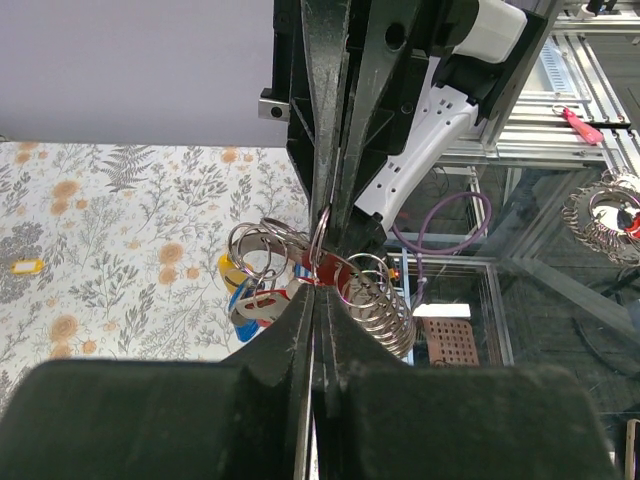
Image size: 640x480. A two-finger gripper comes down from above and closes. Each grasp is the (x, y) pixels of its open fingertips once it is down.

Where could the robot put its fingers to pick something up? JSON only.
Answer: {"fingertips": [[419, 221], [454, 259]]}

